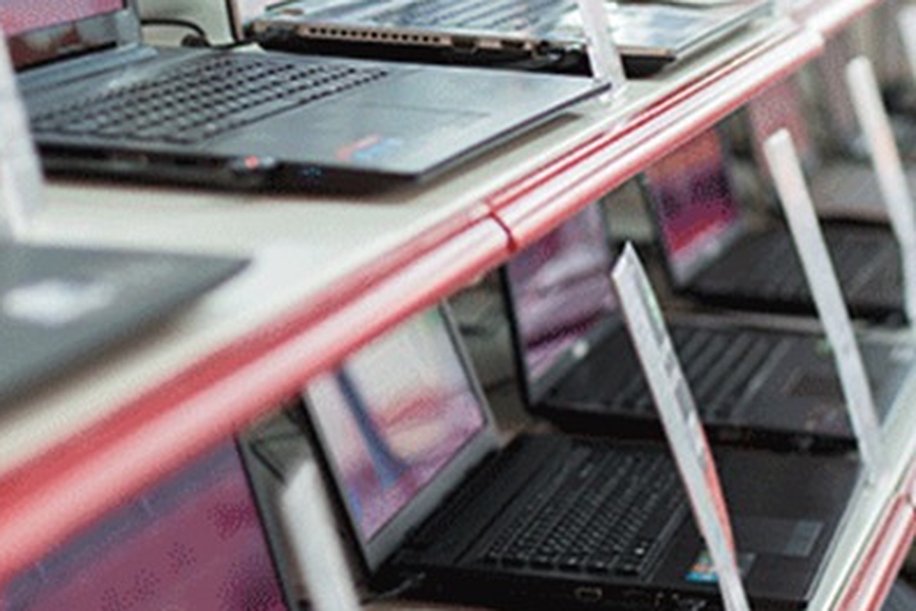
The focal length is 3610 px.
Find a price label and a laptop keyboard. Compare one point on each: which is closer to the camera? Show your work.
Price label: pixel (693, 459), depth ≈ 203.3 cm
Laptop keyboard: pixel (204, 100), depth ≈ 180.7 cm
Compare the depths: 180.7 < 203.3
Closer to the camera: laptop keyboard
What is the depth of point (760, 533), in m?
2.29
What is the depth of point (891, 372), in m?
2.67
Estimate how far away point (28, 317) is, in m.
1.37
